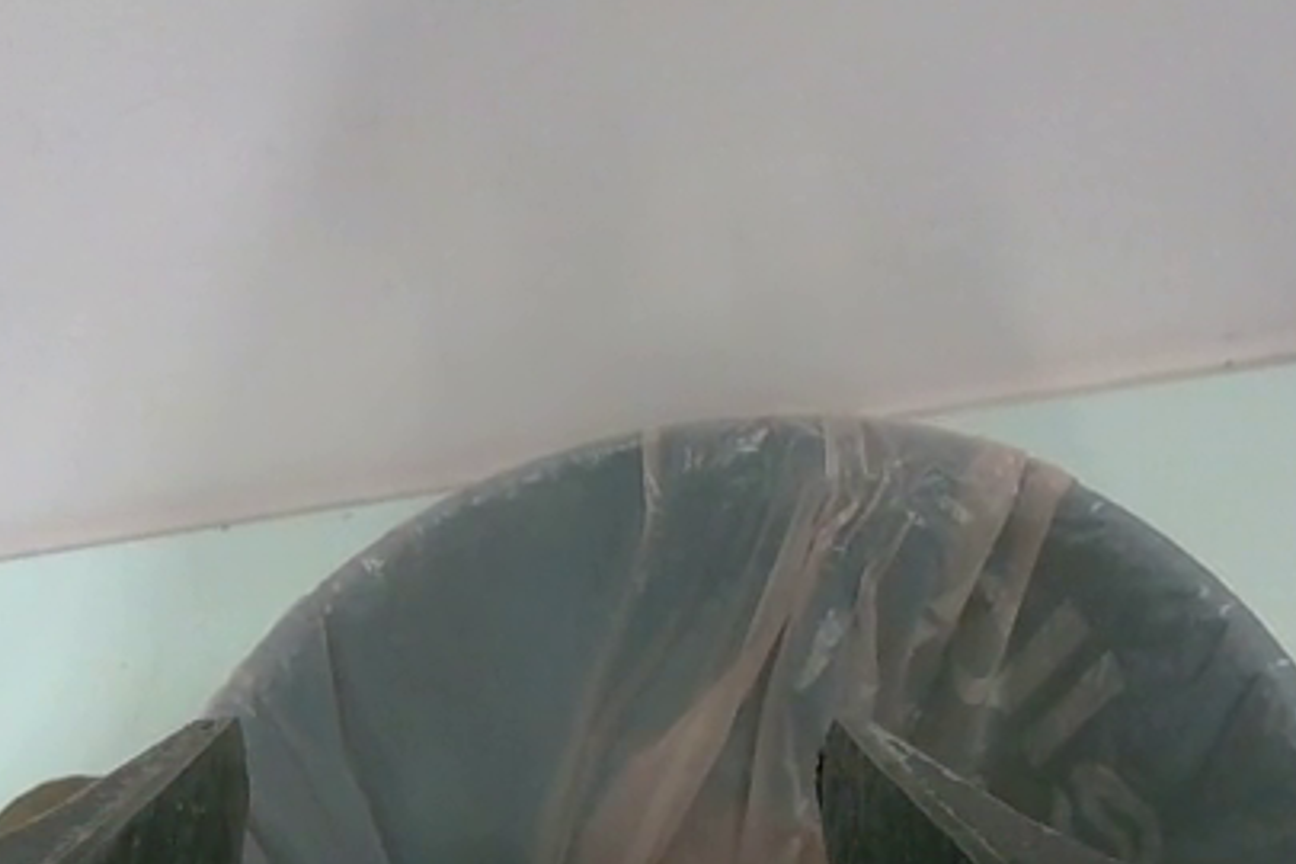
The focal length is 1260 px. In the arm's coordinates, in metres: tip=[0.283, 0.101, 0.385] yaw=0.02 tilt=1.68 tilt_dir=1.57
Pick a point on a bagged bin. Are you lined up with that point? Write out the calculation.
Bagged bin: at (536, 728)
Going straight down, the gripper lands: below the picture
Gap right in the picture: about -0.043 m
Gap up in the picture: about 0.133 m
Picture right, in the arm's axes = (cos(yaw), sin(yaw)) = (cos(0.02), sin(0.02)) = (1.000, 0.020)
Picture up, in the arm's axes = (-sin(yaw), cos(yaw)) = (-0.020, 1.000)
Move = gap right * picture right + gap up * picture up = -0.043 * (1.000, 0.020) + 0.133 * (-0.020, 1.000) = (-0.046, 0.132) m
New position = tip + move = (0.283, 0.101) + (-0.046, 0.132) = (0.237, 0.233) m
Distance to move = sqrt((-0.046)^2 + 0.132^2) = 0.140 m
Lined up (within 0.02 m)? 0.140 >= 0.02, so no
